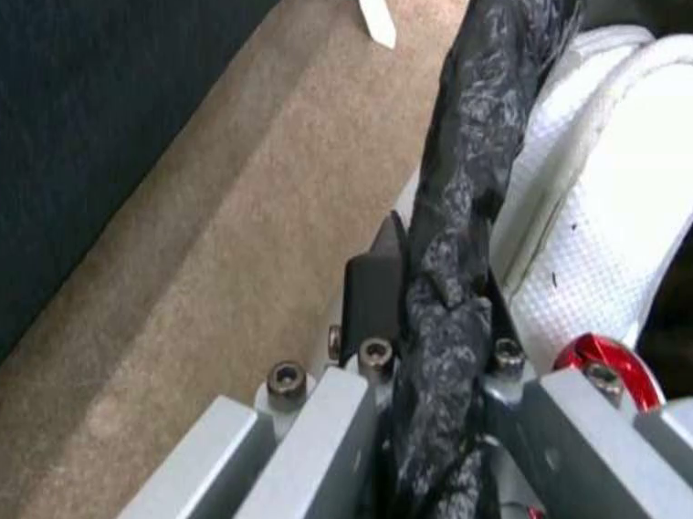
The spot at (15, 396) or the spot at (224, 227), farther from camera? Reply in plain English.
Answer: Of the spot at (15, 396) and the spot at (224, 227), the more remote from the camera is the spot at (224, 227).
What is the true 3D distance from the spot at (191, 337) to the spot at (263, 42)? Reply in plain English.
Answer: Taking depth into account, the spot at (191, 337) and the spot at (263, 42) are 0.307 metres apart.
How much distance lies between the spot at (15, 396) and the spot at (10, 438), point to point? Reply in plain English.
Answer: The Euclidean distance from the spot at (15, 396) to the spot at (10, 438) measures 0.025 metres.
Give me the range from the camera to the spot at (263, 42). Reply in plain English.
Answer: The spot at (263, 42) sits 0.578 metres from the camera.
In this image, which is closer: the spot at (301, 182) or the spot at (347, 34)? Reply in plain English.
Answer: In the comparison between the spot at (301, 182) and the spot at (347, 34), the closer to the camera is the spot at (301, 182).
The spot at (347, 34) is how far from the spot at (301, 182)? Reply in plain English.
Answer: The distance of the spot at (301, 182) from the spot at (347, 34) is about 0.208 metres.
